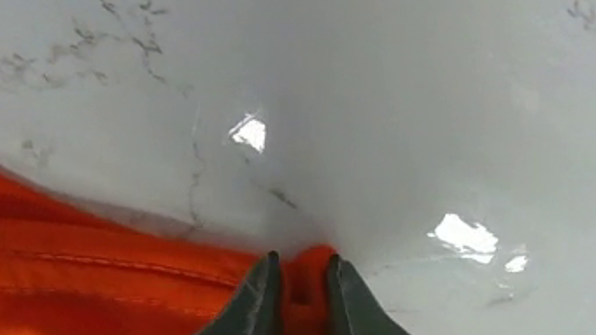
Question: How big is the gap between the gripper tips and the orange cloth at (2, 293)?
Answer: ~6.8 centimetres

